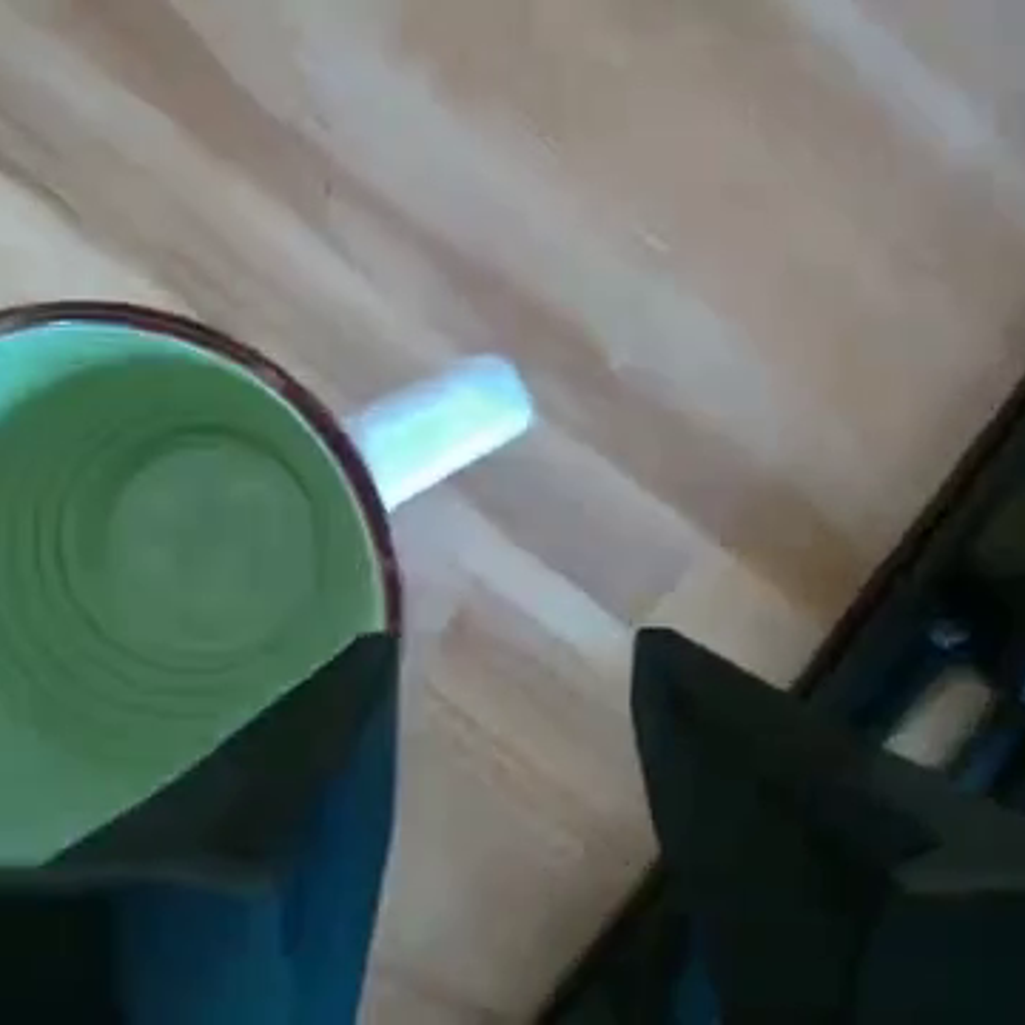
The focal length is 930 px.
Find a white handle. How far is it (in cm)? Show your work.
Location: (431, 428)
Edges: (422, 381), (464, 465)
Apparent span = √((464 − 422)² + (465 − 381)²) = 94 px
Real span ≈ 2.2 cm
Distance from the camera = focal length × real span ÷ apparent span = 930 × 2.2 ÷ 94 = 21.8 cm
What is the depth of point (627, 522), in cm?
22.1
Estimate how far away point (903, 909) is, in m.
0.057
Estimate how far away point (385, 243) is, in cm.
21.3
